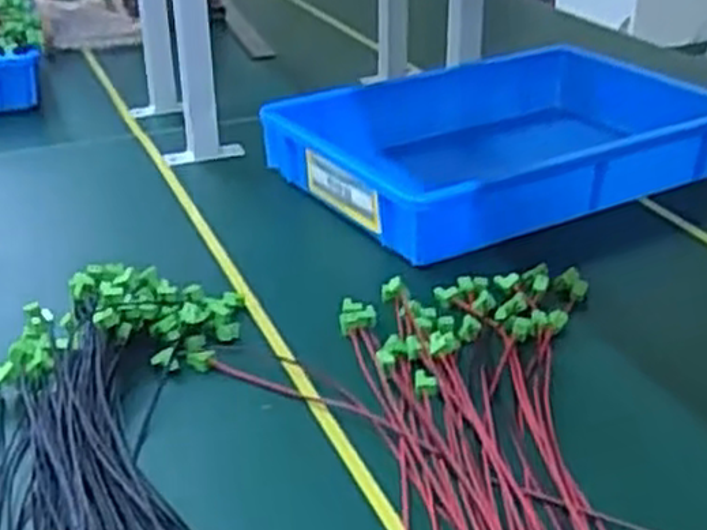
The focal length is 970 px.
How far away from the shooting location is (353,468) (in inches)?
23.52

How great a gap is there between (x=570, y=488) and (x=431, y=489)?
8.5 centimetres

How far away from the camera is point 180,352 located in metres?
0.698

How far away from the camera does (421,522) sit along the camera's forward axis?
0.565 m

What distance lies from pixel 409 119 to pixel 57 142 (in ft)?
1.255

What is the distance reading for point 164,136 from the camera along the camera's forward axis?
111.6 centimetres

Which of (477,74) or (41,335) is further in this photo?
(477,74)

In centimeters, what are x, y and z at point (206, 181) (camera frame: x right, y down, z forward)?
(-15.6, -8.8, 102.6)

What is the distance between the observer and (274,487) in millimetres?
595

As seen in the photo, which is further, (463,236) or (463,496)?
(463,236)

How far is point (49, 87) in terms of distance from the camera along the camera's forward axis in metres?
1.187

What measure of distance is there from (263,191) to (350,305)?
278 millimetres

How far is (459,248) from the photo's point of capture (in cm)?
87.0

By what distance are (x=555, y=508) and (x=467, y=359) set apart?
0.163 metres

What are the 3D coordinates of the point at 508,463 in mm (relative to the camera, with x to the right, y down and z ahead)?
(97, 124, 605)

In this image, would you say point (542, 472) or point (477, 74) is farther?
point (477, 74)

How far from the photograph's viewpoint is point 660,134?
0.919 metres

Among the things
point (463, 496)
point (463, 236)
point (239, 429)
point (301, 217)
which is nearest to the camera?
point (463, 496)

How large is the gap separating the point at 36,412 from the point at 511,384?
0.324m

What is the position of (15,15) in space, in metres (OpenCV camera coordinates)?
(-0.390, -0.288, 1.116)

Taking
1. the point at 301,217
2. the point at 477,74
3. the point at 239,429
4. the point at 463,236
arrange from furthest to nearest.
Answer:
the point at 477,74 → the point at 301,217 → the point at 463,236 → the point at 239,429

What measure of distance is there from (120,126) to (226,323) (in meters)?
0.448

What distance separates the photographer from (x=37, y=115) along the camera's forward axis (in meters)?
1.137
